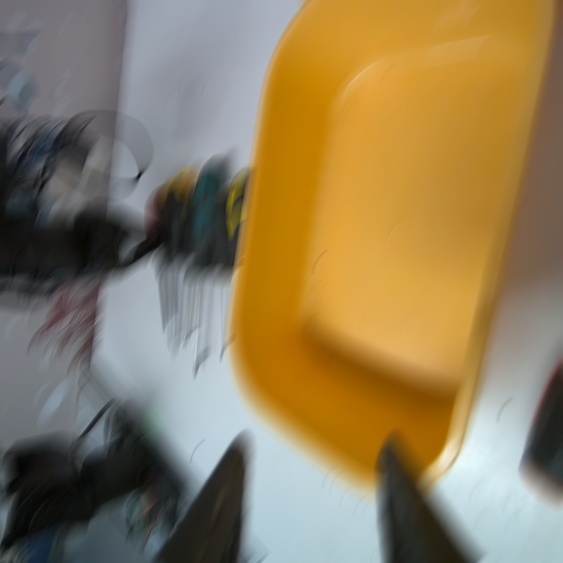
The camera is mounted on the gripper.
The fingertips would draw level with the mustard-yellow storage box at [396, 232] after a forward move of 15cm.
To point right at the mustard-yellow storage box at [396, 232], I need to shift 6cm right and 1cm up.
